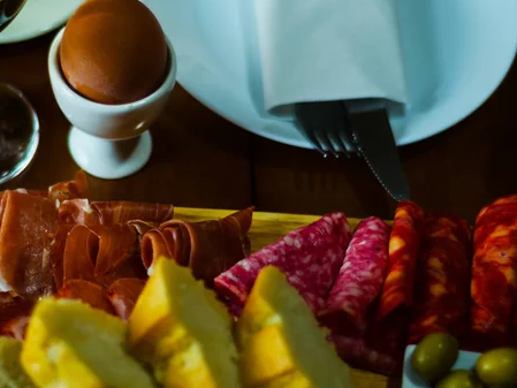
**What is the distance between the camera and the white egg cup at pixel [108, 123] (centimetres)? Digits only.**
55.8

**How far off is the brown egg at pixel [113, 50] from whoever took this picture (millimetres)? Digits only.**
536

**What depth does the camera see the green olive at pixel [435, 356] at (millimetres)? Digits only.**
512

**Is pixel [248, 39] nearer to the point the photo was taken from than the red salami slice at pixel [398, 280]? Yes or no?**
no

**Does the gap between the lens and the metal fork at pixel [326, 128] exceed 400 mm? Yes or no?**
yes

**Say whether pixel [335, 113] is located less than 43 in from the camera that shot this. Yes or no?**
yes

